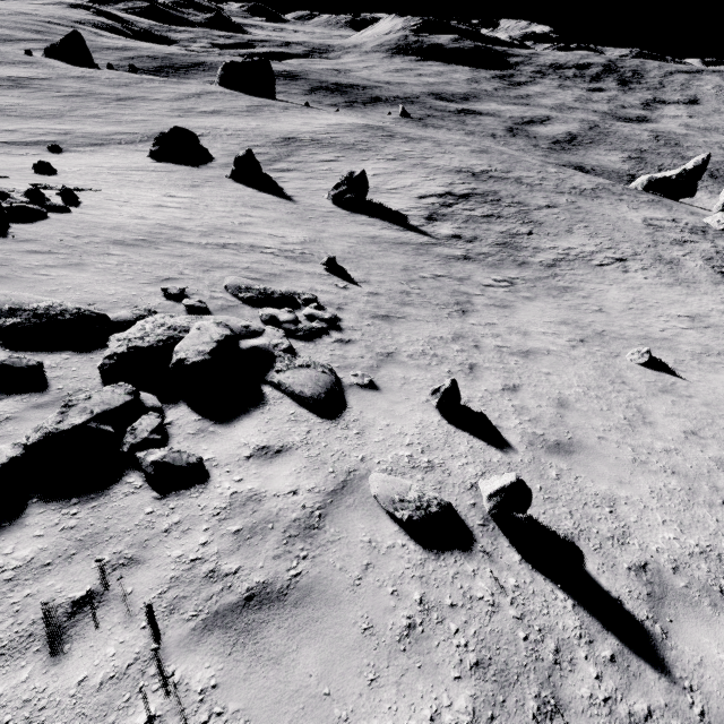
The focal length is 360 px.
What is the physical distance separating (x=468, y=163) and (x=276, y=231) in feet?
105

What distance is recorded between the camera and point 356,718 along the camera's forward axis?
2.84 meters

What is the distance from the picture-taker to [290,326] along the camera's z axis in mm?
8586

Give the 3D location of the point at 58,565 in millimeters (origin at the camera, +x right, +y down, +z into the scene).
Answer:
(-2773, 1854, 3305)

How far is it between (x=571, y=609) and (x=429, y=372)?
507 centimetres

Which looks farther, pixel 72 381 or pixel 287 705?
pixel 72 381

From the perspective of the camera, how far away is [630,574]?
473 cm

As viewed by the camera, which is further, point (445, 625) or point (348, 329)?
point (348, 329)

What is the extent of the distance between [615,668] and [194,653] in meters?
4.09

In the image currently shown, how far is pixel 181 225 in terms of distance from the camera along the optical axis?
48.0ft

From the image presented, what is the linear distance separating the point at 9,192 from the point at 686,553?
21.2 meters

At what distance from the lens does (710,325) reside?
52.1 feet

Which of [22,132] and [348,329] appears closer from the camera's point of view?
[348,329]

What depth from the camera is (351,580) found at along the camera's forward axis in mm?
3740

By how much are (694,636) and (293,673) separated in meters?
4.58

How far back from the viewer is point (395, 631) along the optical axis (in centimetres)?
344

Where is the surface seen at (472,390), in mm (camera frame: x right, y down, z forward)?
(2461, 644, 8078)

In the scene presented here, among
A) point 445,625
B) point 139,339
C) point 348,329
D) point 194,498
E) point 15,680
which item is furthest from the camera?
point 348,329

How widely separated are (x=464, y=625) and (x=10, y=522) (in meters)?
4.59

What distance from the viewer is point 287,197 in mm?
24234

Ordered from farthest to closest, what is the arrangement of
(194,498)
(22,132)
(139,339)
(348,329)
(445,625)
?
1. (22,132)
2. (348,329)
3. (139,339)
4. (194,498)
5. (445,625)

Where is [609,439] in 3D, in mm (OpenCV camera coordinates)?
(5084, 1594, 7445)

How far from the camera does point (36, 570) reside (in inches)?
127
